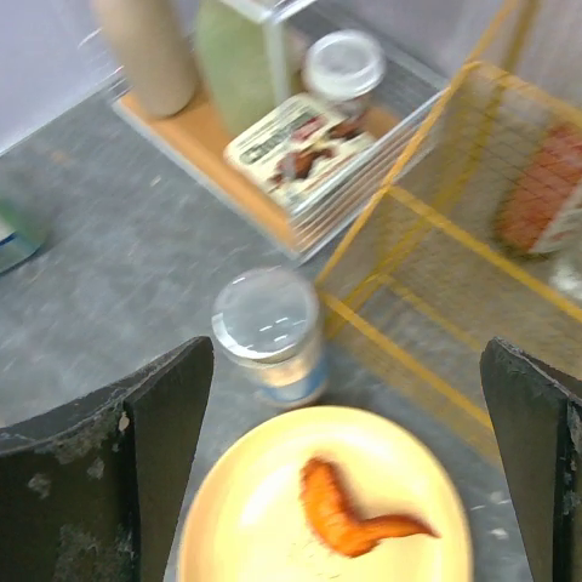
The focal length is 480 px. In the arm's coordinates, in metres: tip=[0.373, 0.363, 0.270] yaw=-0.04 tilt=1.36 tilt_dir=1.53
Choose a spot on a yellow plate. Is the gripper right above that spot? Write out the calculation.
Yellow plate: at (247, 534)
Going straight down, the gripper lands at: (343, 461)
Offset right in the picture ≈ -0.071 m
Offset up in the picture ≈ -0.051 m
Picture right, in the arm's axes = (cos(yaw), sin(yaw)) = (cos(-0.04), sin(-0.04)) = (0.999, -0.040)
Picture up, in the arm's axes = (-sin(yaw), cos(yaw)) = (0.040, 0.999)
Move = offset right * picture right + offset up * picture up = -0.071 * (0.999, -0.040) + (-0.051) * (0.040, 0.999) = (-0.073, -0.048) m
Goal = tip + move = (0.373, 0.363) + (-0.073, -0.048) = (0.300, 0.315) m
Distance to move = sqrt((-0.073)^2 + (-0.048)^2) = 0.087 m
Lined up (within 0.02 m)? 0.087 >= 0.02, so no
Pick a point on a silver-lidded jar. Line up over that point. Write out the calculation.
Silver-lidded jar: at (266, 321)
Going straight down, the gripper lands at: (343, 461)
Offset right in the picture ≈ -0.043 m
Offset up in the picture ≈ 0.054 m
Picture right, in the arm's axes = (cos(yaw), sin(yaw)) = (cos(-0.04), sin(-0.04)) = (0.999, -0.040)
Picture up, in the arm's axes = (-sin(yaw), cos(yaw)) = (0.040, 0.999)
Move = offset right * picture right + offset up * picture up = -0.043 * (0.999, -0.040) + 0.054 * (0.040, 0.999) = (-0.041, 0.056) m
Goal = tip + move = (0.373, 0.363) + (-0.041, 0.056) = (0.332, 0.419) m
Distance to move = sqrt((-0.041)^2 + 0.056^2) = 0.069 m
Lined up before the move (within 0.02 m)? 0.069 >= 0.02, so no
